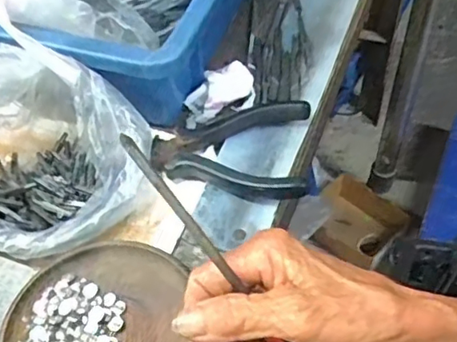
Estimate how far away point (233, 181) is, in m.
0.385
